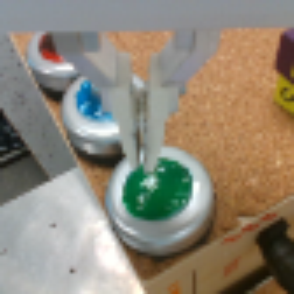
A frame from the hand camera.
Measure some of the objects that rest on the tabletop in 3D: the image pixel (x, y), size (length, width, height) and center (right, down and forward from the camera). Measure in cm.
- silver bowl with green pushpins: [169, 208], [6.6, 6.0, 4.3], [0.9, 3.8, 23.5] cm

